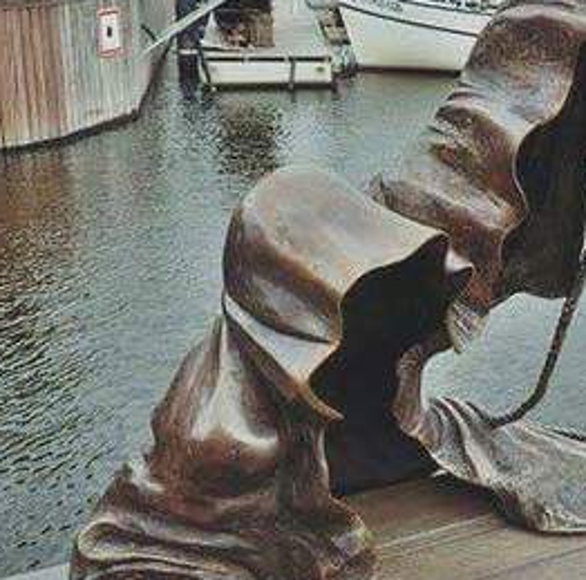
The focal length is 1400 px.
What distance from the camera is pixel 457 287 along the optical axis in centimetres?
375

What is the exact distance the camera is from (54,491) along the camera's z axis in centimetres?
840

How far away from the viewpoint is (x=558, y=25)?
377cm

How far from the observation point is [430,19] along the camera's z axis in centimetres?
2522

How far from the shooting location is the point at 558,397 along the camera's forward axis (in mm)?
9648

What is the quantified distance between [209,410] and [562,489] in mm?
1287

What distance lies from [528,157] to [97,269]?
8.93m

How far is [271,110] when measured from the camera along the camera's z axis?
22.0m

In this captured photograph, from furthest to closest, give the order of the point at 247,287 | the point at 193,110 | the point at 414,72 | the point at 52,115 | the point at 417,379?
the point at 414,72 > the point at 193,110 > the point at 52,115 > the point at 417,379 > the point at 247,287

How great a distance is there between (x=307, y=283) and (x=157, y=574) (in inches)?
33.4

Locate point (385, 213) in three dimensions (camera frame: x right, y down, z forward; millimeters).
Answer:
(234, -192, 3523)

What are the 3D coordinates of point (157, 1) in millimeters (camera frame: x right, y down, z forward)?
(-2401, -5140, 25162)

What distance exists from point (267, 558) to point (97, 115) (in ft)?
52.6

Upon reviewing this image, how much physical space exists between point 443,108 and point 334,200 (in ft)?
2.03

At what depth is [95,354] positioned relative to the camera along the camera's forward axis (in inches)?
415

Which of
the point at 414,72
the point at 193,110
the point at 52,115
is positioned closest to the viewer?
the point at 52,115

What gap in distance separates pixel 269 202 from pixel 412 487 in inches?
55.0

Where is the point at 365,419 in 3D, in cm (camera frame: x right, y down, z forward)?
(23, 41, 439)

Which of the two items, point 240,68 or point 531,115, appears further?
point 240,68

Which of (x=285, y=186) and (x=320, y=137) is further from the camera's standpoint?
(x=320, y=137)

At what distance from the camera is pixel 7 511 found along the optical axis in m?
8.19

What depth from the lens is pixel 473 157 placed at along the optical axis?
383cm

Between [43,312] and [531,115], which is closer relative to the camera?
[531,115]
